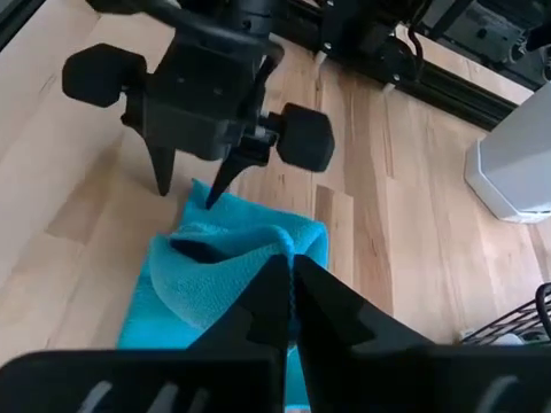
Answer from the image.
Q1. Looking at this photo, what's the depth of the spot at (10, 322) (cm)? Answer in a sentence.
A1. From the viewpoint of this photo, the spot at (10, 322) is 22.4 centimeters away.

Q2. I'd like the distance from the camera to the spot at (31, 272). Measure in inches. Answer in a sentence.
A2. The camera sees the spot at (31, 272) at a depth of 9.6 inches.

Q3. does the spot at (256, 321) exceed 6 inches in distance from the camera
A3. no

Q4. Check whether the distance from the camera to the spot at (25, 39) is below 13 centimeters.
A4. no

